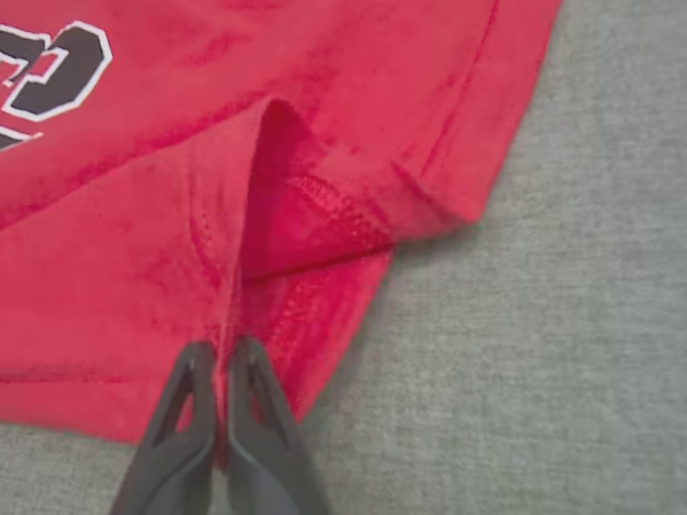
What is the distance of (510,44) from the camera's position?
15.7cm

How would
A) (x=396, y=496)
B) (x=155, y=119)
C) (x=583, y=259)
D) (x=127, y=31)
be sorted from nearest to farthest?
(x=396, y=496)
(x=583, y=259)
(x=155, y=119)
(x=127, y=31)

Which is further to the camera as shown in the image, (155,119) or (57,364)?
(155,119)

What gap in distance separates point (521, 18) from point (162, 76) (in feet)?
0.322

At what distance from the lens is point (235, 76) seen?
155mm

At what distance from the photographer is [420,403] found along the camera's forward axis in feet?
0.362

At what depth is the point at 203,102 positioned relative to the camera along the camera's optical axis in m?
0.149

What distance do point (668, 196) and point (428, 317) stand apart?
51 millimetres

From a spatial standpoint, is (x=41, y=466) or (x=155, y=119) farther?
(x=155, y=119)

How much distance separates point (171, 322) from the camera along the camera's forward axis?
120 mm

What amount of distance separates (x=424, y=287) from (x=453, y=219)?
15mm

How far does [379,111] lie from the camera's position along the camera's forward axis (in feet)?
0.484

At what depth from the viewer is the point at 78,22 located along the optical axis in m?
0.198

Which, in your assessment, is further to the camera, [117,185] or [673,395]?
[117,185]

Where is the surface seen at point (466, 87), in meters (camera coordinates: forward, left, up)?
(0.150, -0.028, 0.040)

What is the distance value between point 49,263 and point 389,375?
8.3 cm

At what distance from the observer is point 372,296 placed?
123 millimetres

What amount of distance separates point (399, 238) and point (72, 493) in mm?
88

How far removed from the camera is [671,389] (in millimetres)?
106

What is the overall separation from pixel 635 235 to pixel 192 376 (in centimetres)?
8.9

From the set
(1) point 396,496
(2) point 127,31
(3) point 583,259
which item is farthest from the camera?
(2) point 127,31

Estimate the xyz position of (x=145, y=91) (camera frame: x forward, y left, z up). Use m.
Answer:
(0.163, 0.058, 0.049)

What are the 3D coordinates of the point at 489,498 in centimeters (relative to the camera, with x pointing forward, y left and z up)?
(10.0, -2.4, -4.0)
